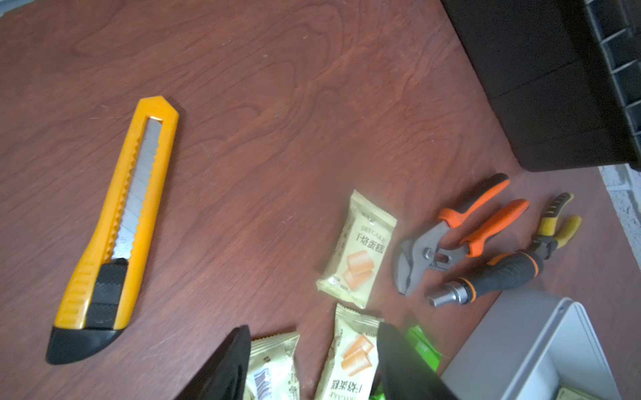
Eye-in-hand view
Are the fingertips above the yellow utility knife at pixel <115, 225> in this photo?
No.

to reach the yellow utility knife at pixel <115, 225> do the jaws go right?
no

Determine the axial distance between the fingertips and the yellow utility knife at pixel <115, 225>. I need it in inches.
2.1 inches from the fingertips.

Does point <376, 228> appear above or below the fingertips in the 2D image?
In the 2D image, point <376, 228> is above the fingertips.

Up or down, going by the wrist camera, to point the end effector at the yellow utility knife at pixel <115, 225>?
Go up.

